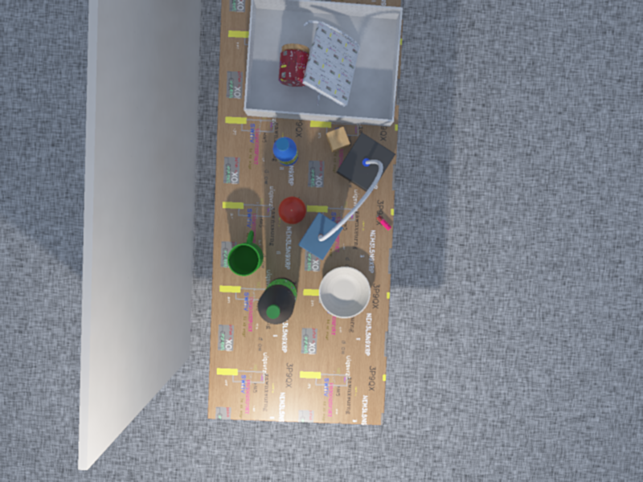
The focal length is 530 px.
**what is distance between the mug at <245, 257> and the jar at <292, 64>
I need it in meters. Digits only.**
0.54

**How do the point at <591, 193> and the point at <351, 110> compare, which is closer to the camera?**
point at <351, 110>

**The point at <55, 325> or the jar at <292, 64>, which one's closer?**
jar at <292, 64>

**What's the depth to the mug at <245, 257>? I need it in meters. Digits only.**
1.49

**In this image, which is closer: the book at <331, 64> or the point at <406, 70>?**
book at <331, 64>

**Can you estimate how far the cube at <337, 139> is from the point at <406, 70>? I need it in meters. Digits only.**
0.88

